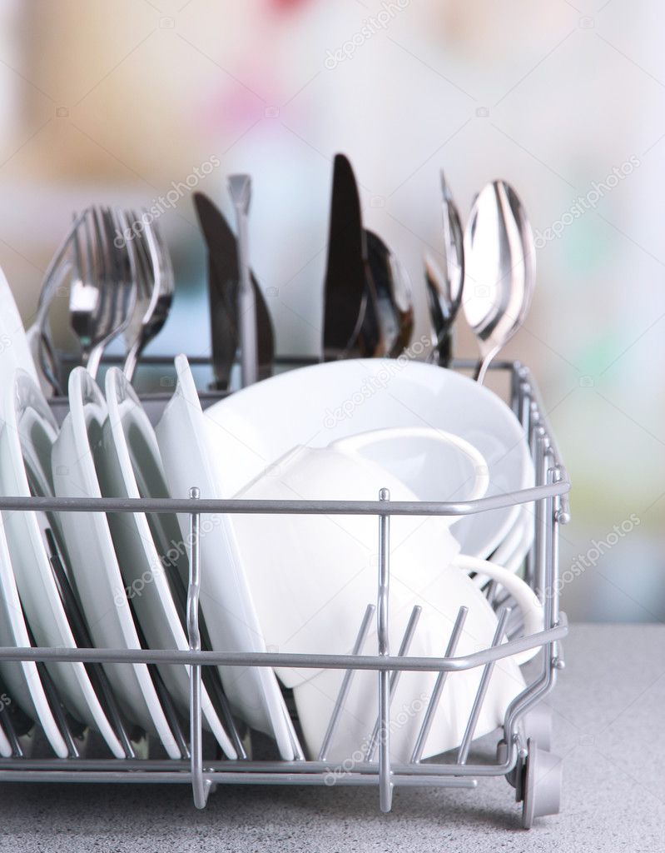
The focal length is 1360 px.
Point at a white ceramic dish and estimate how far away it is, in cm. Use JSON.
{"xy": [220, 567], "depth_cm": 54.1}
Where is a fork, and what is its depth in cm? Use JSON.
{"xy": [101, 284], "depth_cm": 79.3}
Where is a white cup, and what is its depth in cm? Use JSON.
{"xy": [338, 547], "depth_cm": 56.8}
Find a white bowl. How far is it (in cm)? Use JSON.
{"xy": [379, 406], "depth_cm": 69.2}
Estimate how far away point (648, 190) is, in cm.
84.2
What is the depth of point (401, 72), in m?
0.833
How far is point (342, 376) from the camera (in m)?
0.692
